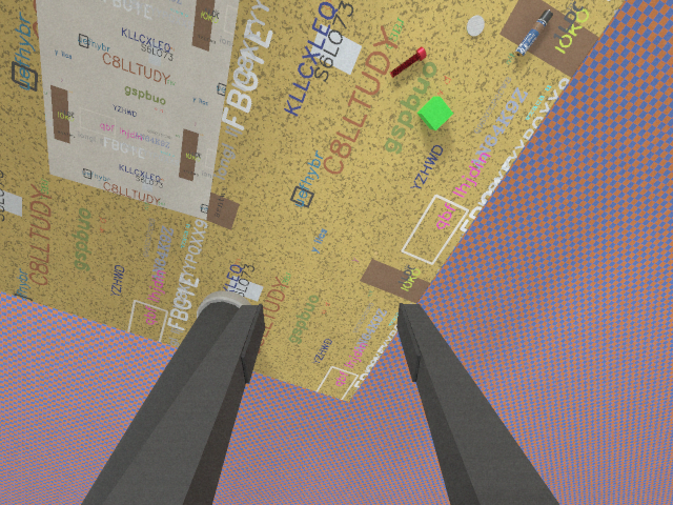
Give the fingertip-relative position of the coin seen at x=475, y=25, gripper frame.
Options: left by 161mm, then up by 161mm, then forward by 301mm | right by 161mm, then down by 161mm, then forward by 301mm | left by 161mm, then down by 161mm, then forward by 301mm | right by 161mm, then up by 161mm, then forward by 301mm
right by 161mm, then up by 161mm, then forward by 301mm
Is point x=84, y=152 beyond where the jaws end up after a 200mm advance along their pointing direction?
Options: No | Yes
Yes
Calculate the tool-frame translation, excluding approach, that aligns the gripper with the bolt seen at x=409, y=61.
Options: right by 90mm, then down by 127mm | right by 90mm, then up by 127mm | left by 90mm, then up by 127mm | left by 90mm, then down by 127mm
right by 90mm, then up by 127mm
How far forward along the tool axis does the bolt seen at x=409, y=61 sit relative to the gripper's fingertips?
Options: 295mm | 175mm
295mm
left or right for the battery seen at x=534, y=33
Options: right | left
right
